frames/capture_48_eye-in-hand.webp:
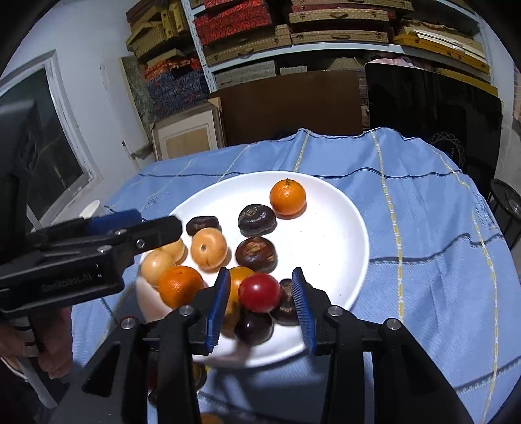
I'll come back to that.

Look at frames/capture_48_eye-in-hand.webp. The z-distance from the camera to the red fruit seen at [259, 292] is 5.1 inches.
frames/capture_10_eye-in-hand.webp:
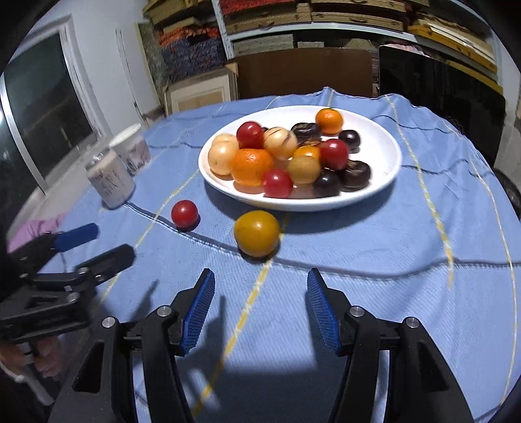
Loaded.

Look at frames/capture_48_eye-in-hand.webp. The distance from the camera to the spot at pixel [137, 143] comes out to 49.2 inches.
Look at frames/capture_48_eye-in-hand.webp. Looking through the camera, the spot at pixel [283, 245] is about 8.7 inches away.
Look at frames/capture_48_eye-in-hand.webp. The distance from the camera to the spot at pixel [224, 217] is 11.0 inches.
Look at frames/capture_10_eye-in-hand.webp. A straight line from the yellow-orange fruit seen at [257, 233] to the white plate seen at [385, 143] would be 8.2 inches long.
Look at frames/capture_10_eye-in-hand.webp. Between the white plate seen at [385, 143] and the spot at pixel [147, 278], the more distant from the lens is the white plate seen at [385, 143].
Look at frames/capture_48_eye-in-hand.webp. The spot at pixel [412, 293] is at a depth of 5.6 inches.
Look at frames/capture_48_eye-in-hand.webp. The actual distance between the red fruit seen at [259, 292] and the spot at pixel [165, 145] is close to 59.5 inches.
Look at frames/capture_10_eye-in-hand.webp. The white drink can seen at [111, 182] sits 9.5 inches from the camera.
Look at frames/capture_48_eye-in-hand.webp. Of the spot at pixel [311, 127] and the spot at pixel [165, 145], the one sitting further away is the spot at pixel [165, 145].
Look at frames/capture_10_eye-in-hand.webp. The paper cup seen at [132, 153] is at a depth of 11.6 inches.
